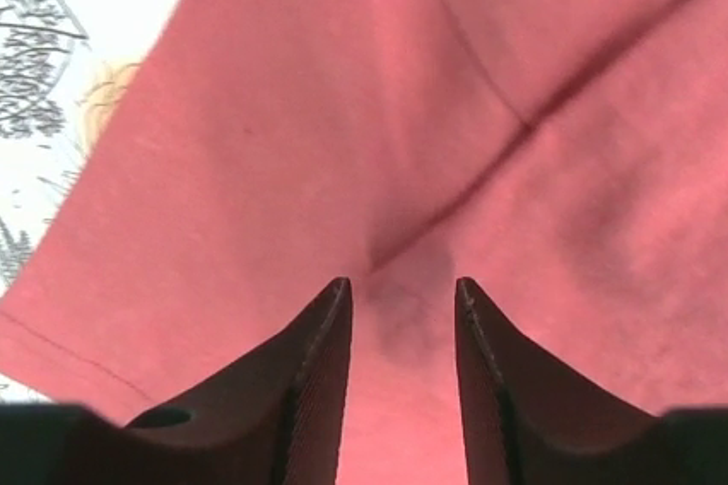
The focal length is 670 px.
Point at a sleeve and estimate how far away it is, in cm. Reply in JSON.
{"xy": [301, 86], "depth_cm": 15.1}
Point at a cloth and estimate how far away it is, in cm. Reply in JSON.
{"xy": [590, 52], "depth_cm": 13.9}
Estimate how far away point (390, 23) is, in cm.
14.2
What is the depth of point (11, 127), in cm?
16.5
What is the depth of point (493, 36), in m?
0.14
